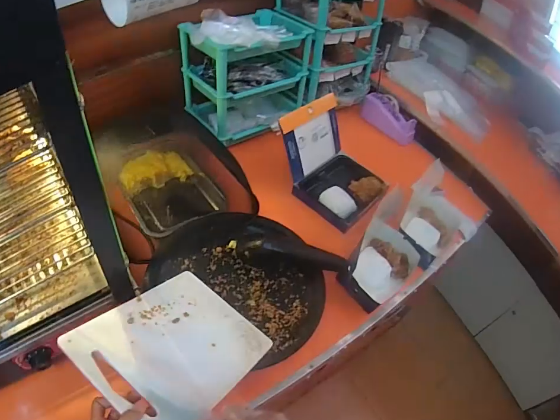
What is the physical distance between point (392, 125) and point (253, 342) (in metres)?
0.91

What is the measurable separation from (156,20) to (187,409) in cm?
91.9

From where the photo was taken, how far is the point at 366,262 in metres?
0.78

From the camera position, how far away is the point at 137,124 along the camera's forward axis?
0.91m

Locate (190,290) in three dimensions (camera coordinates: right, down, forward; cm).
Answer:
(-15.7, 14.1, 61.9)

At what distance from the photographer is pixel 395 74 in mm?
1299

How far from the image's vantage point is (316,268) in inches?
28.15

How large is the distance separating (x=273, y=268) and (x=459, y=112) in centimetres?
97.3

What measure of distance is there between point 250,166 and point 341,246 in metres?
0.31

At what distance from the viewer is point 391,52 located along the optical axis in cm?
130.7

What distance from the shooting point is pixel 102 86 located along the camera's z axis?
0.83 meters

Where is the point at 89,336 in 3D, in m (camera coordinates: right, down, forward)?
(-0.252, 0.168, 0.418)

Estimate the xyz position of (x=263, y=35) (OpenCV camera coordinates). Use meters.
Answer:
(-0.014, -0.413, 0.796)

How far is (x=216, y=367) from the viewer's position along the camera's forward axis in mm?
499

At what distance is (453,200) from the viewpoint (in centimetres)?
102.5

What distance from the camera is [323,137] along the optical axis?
97.5cm
